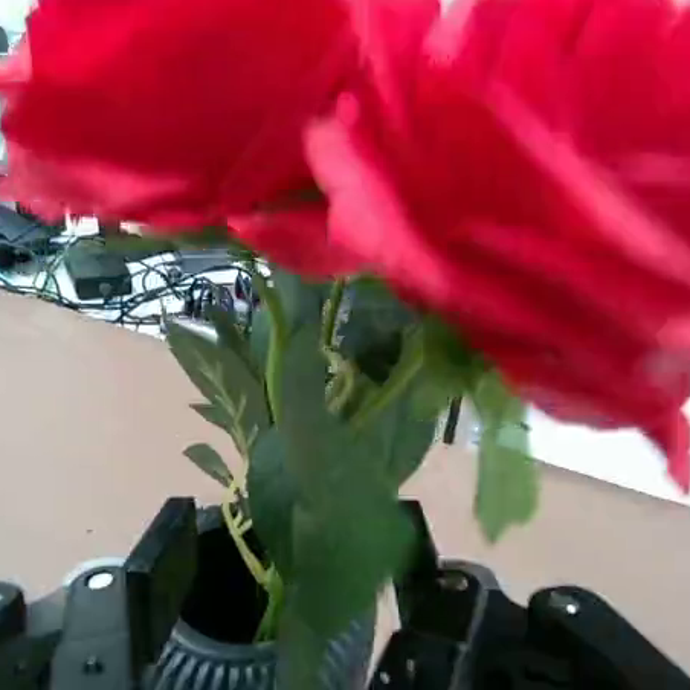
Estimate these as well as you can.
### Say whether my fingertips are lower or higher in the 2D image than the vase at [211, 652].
In the 2D image, the fingertips appear higher than the vase at [211, 652].

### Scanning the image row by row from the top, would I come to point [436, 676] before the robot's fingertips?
No.

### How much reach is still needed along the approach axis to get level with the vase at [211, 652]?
0.041 m ahead.

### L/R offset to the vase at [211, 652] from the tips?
It's 0.033 m to the left.

